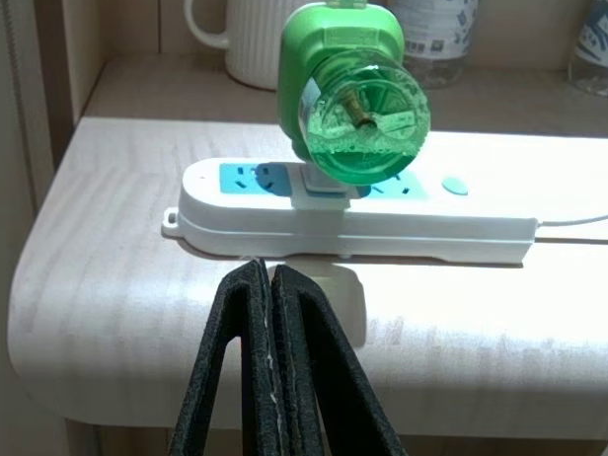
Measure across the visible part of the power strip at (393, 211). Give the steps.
Real span ~ 16.1 cm
Endpoints: (178, 205), (533, 215)
Span in the image = sqrt((533 - 178)**2 + (215 - 205)**2) = 355 px
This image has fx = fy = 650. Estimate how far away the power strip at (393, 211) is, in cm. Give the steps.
Depth = focal length * real span / span in the image = 650 * 16.1 / 355 = 29.5 cm
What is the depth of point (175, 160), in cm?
38.1
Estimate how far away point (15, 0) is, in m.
0.544
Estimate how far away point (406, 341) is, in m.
0.282
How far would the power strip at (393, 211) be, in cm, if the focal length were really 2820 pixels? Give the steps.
Depth = focal length * real span / span in the image = 2820 * 16.1 / 355 = 127.9 cm
